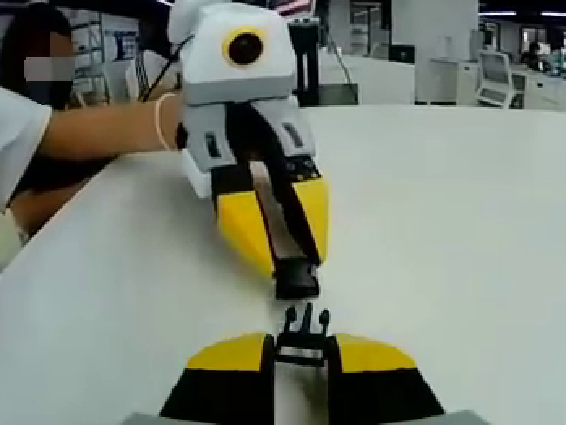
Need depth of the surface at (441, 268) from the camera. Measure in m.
That's 0.192 meters.

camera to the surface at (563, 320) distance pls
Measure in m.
I'd say 0.133 meters.

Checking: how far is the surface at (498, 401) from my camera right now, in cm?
Around 10.7 centimeters.

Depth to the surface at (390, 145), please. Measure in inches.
About 16.2 inches from the camera.

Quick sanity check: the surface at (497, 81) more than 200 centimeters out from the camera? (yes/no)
Yes

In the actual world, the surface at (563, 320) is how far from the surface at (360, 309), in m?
Just about 0.119 meters.

